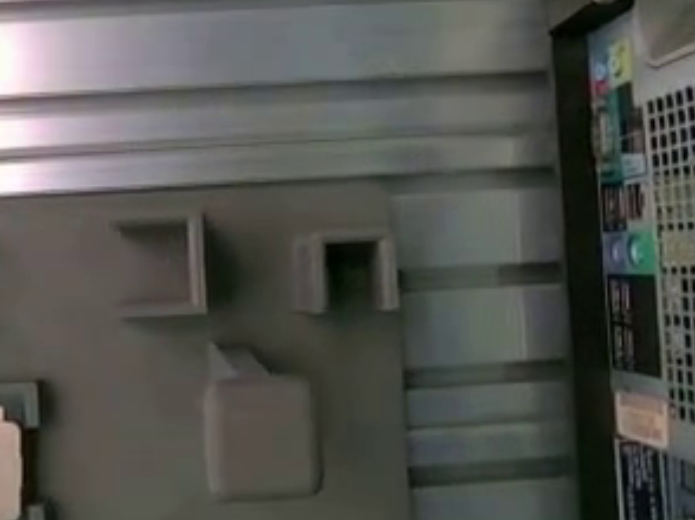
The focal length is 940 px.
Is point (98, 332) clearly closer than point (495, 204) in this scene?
Yes

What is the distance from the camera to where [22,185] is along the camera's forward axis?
0.365 m

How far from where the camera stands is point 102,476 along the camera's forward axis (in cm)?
36.3

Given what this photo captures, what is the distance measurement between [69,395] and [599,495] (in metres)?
0.211

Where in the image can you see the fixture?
(126, 374)

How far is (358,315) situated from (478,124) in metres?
0.094

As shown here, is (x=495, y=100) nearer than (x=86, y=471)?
No

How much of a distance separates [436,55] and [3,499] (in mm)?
247

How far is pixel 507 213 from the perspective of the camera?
40.0 cm

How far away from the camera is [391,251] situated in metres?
0.345

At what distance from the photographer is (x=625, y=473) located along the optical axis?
38.9cm

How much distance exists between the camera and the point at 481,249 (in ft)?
1.307

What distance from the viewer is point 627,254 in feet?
1.211

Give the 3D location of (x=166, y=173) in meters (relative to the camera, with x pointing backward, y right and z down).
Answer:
(-0.375, -0.073, -0.035)

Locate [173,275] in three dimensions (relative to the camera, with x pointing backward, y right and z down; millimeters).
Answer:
(-369, -69, 6)

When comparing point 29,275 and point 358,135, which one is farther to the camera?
point 358,135

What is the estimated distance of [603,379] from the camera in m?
0.388

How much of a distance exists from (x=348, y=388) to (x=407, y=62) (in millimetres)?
135
